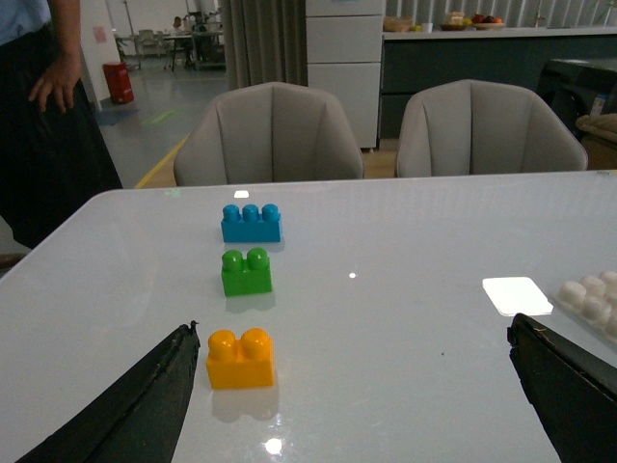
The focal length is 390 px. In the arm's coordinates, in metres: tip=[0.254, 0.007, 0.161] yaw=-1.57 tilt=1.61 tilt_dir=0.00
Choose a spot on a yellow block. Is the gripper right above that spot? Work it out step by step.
Yellow block: at (240, 359)
Going straight down, the gripper lands: below the image
Offset right in the image ≈ -0.069 m
Offset up in the image ≈ 0.190 m
Image right, in the arm's axes = (cos(yaw), sin(yaw)) = (cos(-1.57), sin(-1.57)) = (0.001, -1.000)
Image up, in the arm's axes = (-sin(yaw), cos(yaw)) = (1.000, 0.001)
Move = offset right × image right + offset up × image up = -0.069 × (0.001, -1.000) + 0.190 × (1.000, 0.001) = (0.190, 0.069) m
Target = tip + move = (0.254, 0.007) + (0.190, 0.069) = (0.444, 0.076) m
Length of the move = √(0.190² + 0.069²) = 0.202 m
Lined up (within 0.02 m)? 0.202 ≥ 0.02, so no
